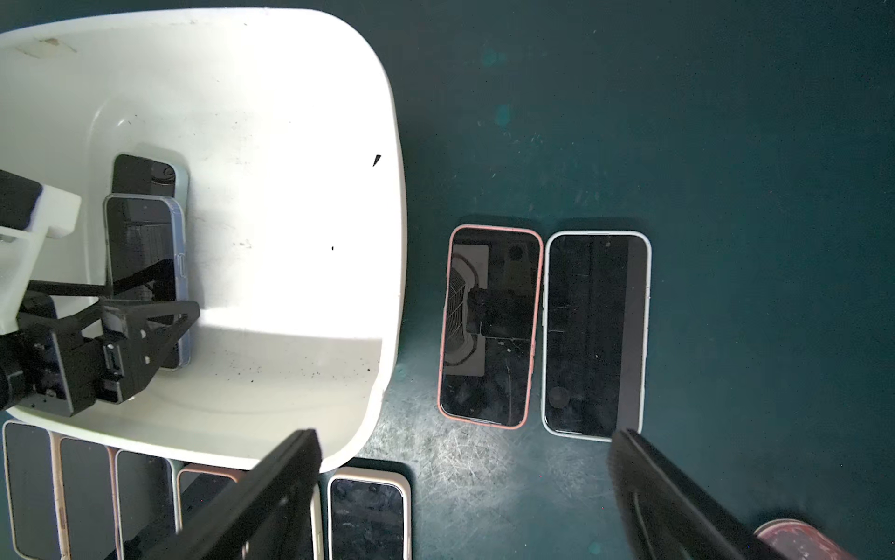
From the image, the width of the white-edged phone @ column 595, row 334 is estimated at 3.0 inches.
At full length, the white-edged phone @ column 595, row 334 measures close to 6.1 inches.
The range from the camera to the green counter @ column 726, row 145 is 9.1 inches.
From the lens, the pink-edged phone @ column 488, row 325 is about 10.2 inches away.
